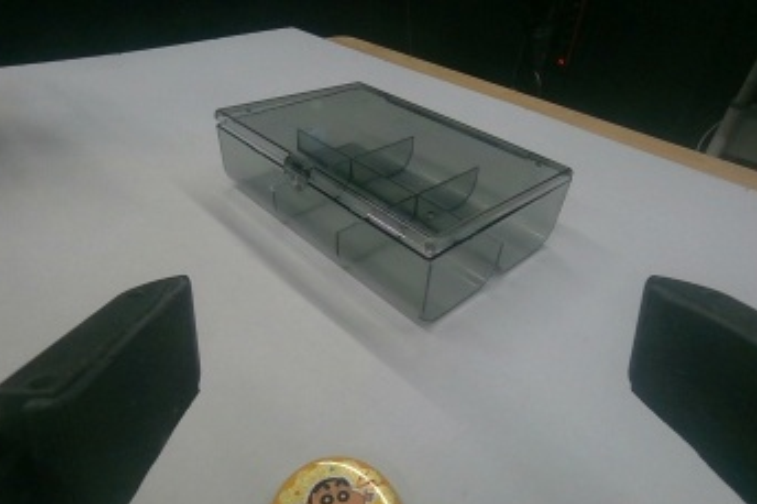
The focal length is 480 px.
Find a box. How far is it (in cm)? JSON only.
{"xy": [399, 157], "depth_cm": 35.0}
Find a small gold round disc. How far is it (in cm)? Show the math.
Location: (335, 494)
Endpoints: (278, 492), (395, 492)
Size in pixels = 395 - 278 = 117 px
Physical size ~ 3.9 cm
Distance = focal length * physical size / size in pixels = 480 * 3.9 / 117 = 16.0 cm
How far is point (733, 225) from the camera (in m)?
0.326
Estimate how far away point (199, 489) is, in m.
0.163
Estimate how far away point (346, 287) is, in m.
0.252
